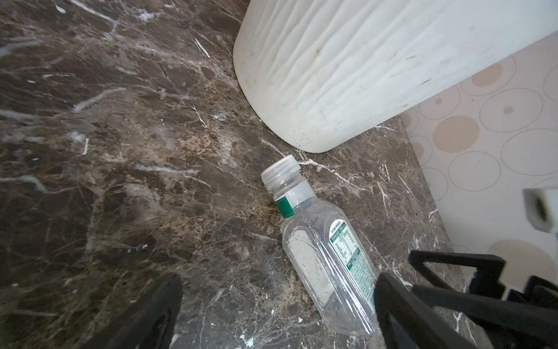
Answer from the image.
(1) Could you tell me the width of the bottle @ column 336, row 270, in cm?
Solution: That'd be about 6.6 cm.
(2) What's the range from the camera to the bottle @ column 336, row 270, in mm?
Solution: Close to 164 mm.
